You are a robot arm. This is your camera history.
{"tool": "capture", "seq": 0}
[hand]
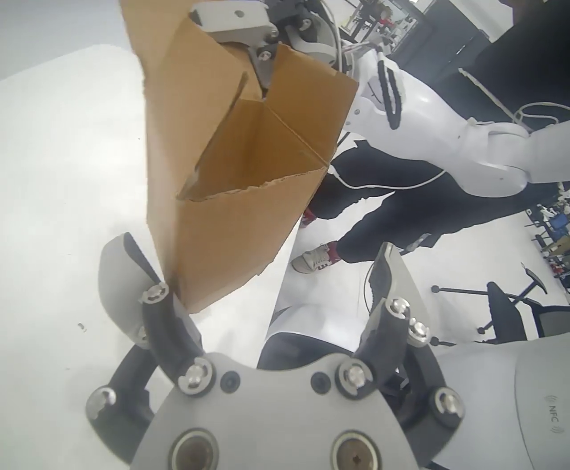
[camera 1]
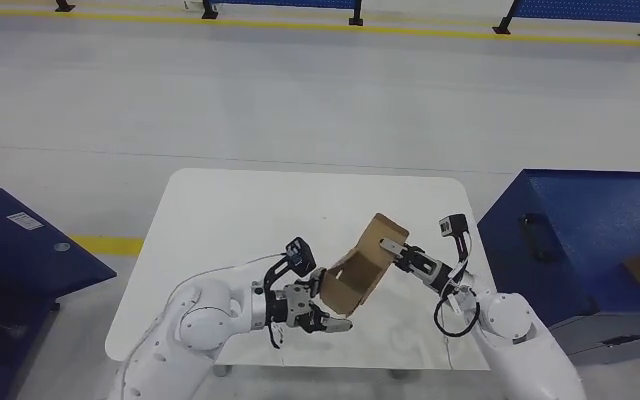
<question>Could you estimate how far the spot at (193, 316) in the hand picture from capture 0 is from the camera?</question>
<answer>Around 0.277 m</answer>
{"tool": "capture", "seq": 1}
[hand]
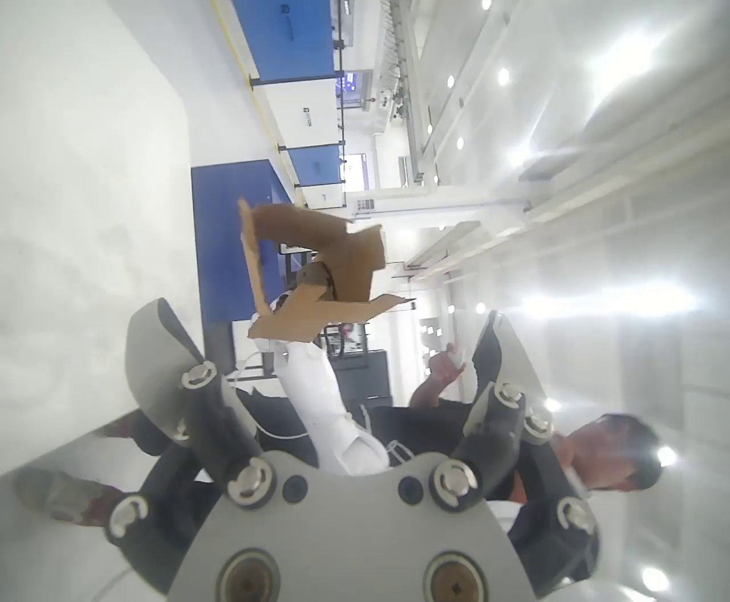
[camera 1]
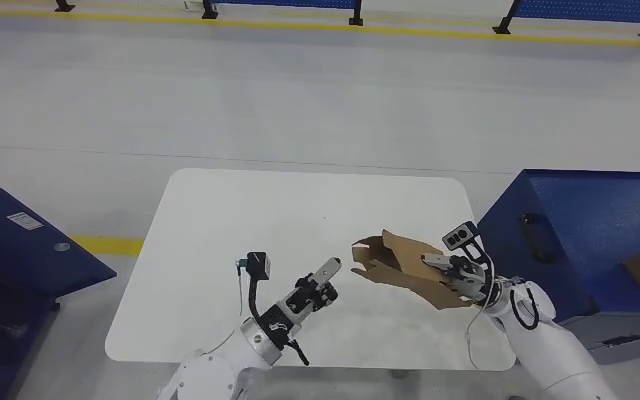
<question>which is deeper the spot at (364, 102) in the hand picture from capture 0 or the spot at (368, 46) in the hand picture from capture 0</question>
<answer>The spot at (364, 102) in the hand picture from capture 0</answer>
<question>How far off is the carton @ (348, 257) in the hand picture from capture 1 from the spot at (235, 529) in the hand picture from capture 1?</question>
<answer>Around 0.192 m</answer>
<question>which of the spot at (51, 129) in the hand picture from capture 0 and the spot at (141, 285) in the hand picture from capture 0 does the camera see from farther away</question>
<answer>The spot at (51, 129) in the hand picture from capture 0</answer>
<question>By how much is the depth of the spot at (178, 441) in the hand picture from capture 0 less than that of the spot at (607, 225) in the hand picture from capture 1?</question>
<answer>4.040 m</answer>
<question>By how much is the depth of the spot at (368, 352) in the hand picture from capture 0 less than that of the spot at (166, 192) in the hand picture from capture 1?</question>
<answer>0.424 m</answer>
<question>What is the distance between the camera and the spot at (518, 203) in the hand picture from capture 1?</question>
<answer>Around 5.696 m</answer>
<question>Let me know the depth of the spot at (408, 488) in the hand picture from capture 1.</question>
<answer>Around 0.061 m</answer>
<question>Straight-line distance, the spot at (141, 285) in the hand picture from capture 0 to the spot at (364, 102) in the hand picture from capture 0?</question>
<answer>Around 0.310 m</answer>
